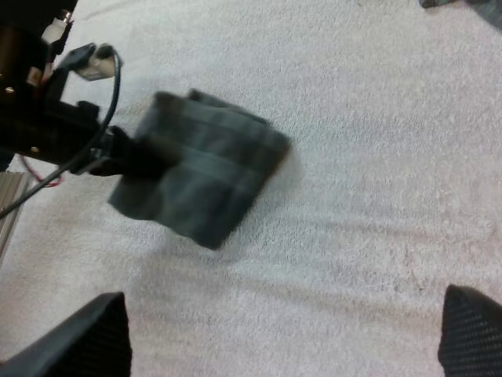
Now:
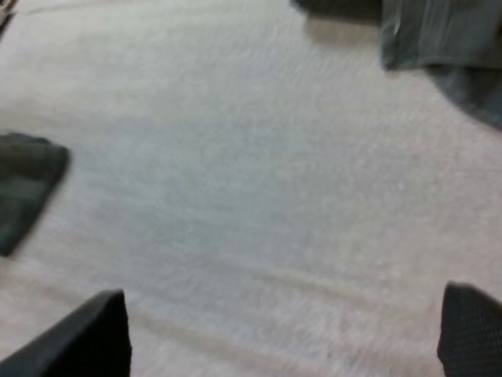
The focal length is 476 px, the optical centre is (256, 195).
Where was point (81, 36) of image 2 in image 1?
[132, 30]
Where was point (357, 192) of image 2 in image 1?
[408, 132]
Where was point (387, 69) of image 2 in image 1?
[426, 6]
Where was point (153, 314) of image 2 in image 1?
[228, 270]
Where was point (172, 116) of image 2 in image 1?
[223, 89]
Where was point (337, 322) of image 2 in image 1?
[400, 257]
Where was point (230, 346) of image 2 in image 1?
[302, 291]
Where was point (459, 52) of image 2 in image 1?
out of view
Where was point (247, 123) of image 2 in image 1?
[294, 84]
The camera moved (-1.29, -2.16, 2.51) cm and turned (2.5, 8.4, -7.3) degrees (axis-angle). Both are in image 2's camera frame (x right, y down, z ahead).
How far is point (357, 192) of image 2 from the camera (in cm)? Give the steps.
Match in image 1: (408, 132)
Lens distortion: small
With the camera's turn undone = (408, 132) rotated by (-2.5, -8.4, 7.3) degrees = (339, 170)
Disparity in y = 170 - 192 = -22 px
Pixels from centre = 170 - 195 = -25 px
Depth = (focal length * move down - pixels from centre * move ahead) / disparity = (476 * (-2.16) - (-25) * 2.51) / (-22) = (-1028.16 - (-62.75)) / (-22) = -965.41 / (-22) = 43.9 cm
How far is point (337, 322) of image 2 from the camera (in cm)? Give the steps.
Match in image 1: (400, 257)
Lens distortion: small
With the camera's turn undone = (400, 257) rotated by (-2.5, -8.4, 7.3) degrees = (317, 289)
Disparity in y = 289 - 322 = -33 px
Pixels from centre = 289 - 195 = 94 px
Depth = (focal length * move down - pixels from centre * move ahead) / disparity = (476 * (-2.16) - 94 * 2.51) / (-33) = (-1028.16 - 235.94) / (-33) = -1264.1 / (-33) = 38.3 cm
